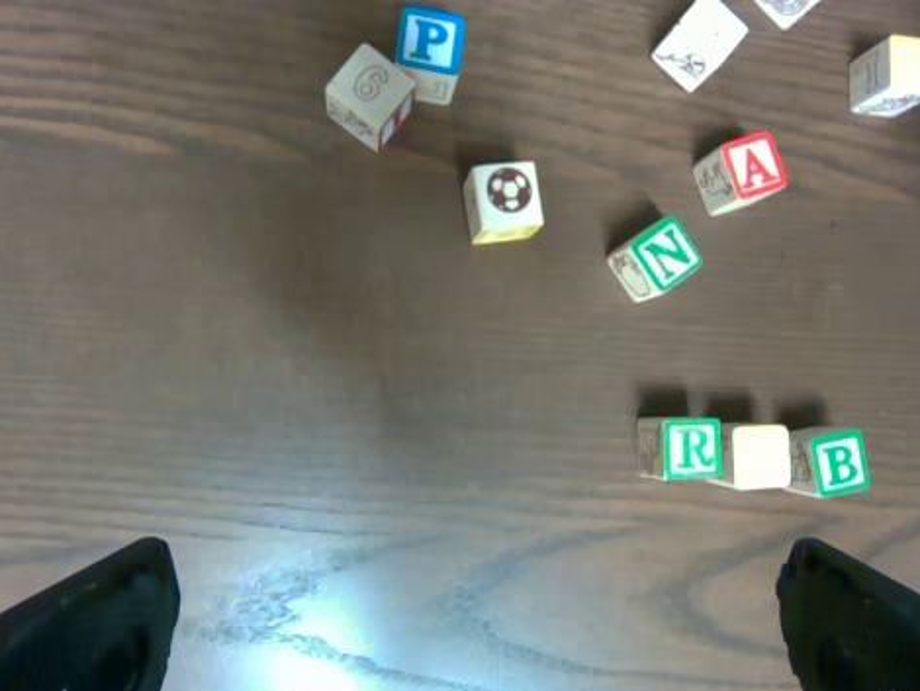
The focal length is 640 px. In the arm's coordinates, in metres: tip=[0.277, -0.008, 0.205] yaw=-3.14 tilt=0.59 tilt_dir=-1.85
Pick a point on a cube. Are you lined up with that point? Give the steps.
Cube: pixel (431, 65)
Where the gripper would land: (386, 469)
Offset right in the image ≈ 0.013 m
Offset up in the image ≈ 0.187 m
Image right, in the arm's axes = (cos(yaw), sin(yaw)) = (cos(-3.14), sin(-3.14)) = (-1.000, -0.002)
Image up, in the arm's axes = (-sin(yaw), cos(yaw)) = (0.002, -1.000)
Move = offset right * image right + offset up * image up = 0.013 * (-1.000, -0.002) + 0.187 * (0.002, -1.000) = (-0.013, -0.187) m
Target = tip + move = (0.277, -0.008) + (-0.013, -0.187) = (0.264, -0.195) m
Distance to move = sqrt((-0.013)^2 + (-0.187)^2) = 0.187 m
Lined up (within 0.02 m)? 0.187 >= 0.02, so no
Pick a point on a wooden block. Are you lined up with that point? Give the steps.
Wooden block: pixel (656, 261)
Where the gripper would land: (386, 469)
Offset right in the image ≈ 0.123 m
Offset up in the image ≈ 0.101 m
Image right, in the arm's axes = (cos(yaw), sin(yaw)) = (cos(-3.14), sin(-3.14)) = (-1.000, -0.002)
Image up, in the arm's axes = (-sin(yaw), cos(yaw)) = (0.002, -1.000)
Move = offset right * image right + offset up * image up = 0.123 * (-1.000, -0.002) + 0.101 * (0.002, -1.000) = (-0.123, -0.101) m
Target = tip + move = (0.277, -0.008) + (-0.123, -0.101) = (0.154, -0.109) m
Distance to move = sqrt((-0.123)^2 + (-0.101)^2) = 0.159 m
Lined up (within 0.02 m)? 0.159 >= 0.02, so no
